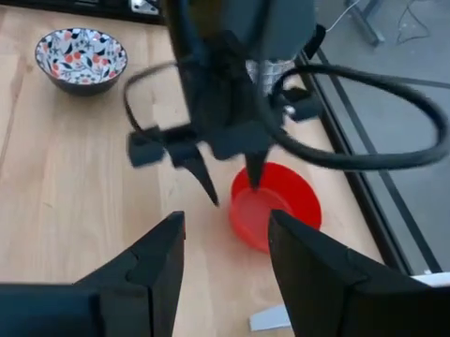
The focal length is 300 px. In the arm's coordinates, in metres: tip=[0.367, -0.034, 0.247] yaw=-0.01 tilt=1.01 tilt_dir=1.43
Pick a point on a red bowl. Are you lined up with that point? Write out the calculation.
Red bowl: pixel (285, 193)
Going straight down, the gripper lands at: (156, 331)
Error right in the image ≈ 0.162 m
Error up in the image ≈ 0.173 m
Image right, in the arm's axes = (cos(yaw), sin(yaw)) = (cos(-0.01), sin(-0.01)) = (1.000, -0.010)
Image up, in the arm's axes = (-sin(yaw), cos(yaw)) = (0.010, 1.000)
Move = error right * image right + error up * image up = 0.162 * (1.000, -0.010) + 0.173 * (0.010, 1.000) = (0.164, 0.171) m
New position = tip + move = (0.367, -0.034) + (0.164, 0.171) = (0.531, 0.137) m
Distance to move = sqrt(0.164^2 + 0.171^2) = 0.237 m
Lined up (within 0.02 m)? 0.237 >= 0.02, so no
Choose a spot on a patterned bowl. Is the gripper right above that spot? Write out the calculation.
Patterned bowl: pixel (82, 57)
Going straight down, the gripper lands at: (156, 331)
Error right in the image ≈ -0.145 m
Error up in the image ≈ 0.362 m
Image right, in the arm's axes = (cos(yaw), sin(yaw)) = (cos(-0.01), sin(-0.01)) = (1.000, -0.010)
Image up, in the arm's axes = (-sin(yaw), cos(yaw)) = (0.010, 1.000)
Move = error right * image right + error up * image up = -0.145 * (1.000, -0.010) + 0.362 * (0.010, 1.000) = (-0.141, 0.363) m
New position = tip + move = (0.367, -0.034) + (-0.141, 0.363) = (0.226, 0.329) m
Distance to move = sqrt((-0.141)^2 + 0.363^2) = 0.389 m
Lined up (within 0.02 m)? 0.389 >= 0.02, so no
